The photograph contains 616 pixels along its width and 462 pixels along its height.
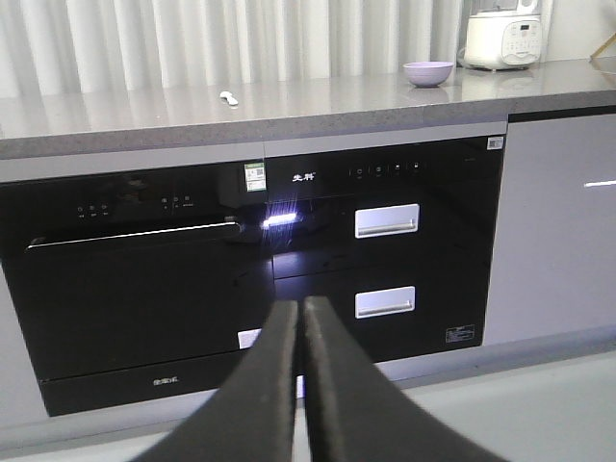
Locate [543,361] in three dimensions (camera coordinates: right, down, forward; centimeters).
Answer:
(74.7, 45.9, 146.0)

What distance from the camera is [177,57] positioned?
5.139 feet

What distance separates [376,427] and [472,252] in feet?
4.171

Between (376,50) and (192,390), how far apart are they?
4.028 feet

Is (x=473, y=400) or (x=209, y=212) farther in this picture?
(x=473, y=400)

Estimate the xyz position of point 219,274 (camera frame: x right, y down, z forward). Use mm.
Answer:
(-183, 154, 1134)

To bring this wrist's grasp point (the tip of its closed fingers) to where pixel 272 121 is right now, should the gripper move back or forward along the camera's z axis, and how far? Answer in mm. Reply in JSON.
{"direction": "forward", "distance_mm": 900}

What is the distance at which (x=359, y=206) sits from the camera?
3.750ft

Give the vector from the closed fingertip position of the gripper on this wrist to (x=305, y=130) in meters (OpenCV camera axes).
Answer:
(0.019, -0.204, 0.919)

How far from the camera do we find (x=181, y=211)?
1.064m

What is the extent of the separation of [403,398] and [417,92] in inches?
48.82

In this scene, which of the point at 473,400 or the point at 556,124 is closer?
the point at 556,124

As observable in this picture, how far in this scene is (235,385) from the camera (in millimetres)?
80

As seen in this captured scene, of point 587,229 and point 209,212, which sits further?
point 587,229

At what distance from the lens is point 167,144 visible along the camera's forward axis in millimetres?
1006

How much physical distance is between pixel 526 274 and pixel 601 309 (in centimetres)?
31.4

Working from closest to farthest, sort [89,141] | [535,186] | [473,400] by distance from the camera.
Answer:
[89,141] → [535,186] → [473,400]

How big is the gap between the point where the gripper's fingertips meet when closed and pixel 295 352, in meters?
0.018

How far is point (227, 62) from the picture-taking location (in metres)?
1.601

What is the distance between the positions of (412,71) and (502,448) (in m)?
0.983

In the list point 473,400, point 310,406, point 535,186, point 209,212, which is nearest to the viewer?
point 310,406

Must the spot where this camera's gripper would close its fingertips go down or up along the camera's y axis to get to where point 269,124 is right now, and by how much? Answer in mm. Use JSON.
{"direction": "up", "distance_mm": 213}

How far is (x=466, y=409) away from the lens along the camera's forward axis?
1309 millimetres

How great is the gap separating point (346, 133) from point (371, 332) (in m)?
0.558

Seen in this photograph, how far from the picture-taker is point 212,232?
1072 mm

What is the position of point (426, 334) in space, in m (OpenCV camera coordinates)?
(0.361, 0.346, 1.332)

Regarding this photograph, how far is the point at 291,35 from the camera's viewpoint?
1.582 m
